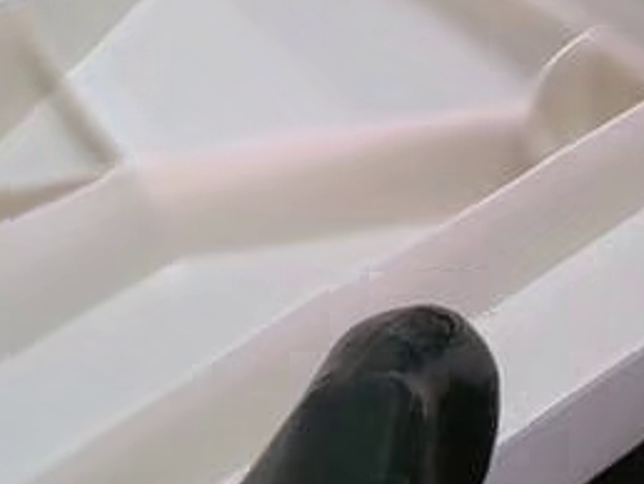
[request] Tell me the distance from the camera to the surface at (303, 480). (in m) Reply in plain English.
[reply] I'd estimate 0.068 m.
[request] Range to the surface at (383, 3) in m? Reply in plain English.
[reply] 0.268 m or so.
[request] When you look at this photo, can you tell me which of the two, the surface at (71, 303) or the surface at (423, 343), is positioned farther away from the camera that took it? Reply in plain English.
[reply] I think the surface at (71, 303).
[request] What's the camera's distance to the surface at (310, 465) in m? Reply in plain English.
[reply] It's roughly 0.069 m from the lens.
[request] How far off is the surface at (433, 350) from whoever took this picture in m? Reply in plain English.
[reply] The depth is 0.085 m.
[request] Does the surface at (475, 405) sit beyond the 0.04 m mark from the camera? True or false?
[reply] True.
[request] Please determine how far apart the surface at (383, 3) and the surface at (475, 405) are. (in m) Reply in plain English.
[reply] I'd say 0.195 m.
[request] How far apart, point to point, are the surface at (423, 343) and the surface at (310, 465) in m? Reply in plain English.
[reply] Roughly 0.021 m in a straight line.
